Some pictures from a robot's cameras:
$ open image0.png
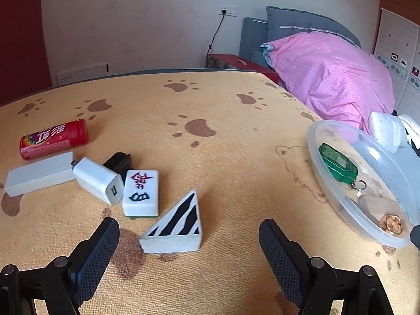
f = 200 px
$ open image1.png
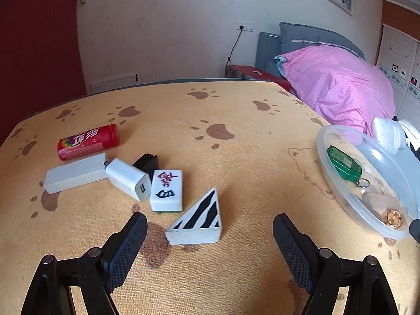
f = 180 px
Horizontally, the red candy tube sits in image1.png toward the left.
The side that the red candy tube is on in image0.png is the left.
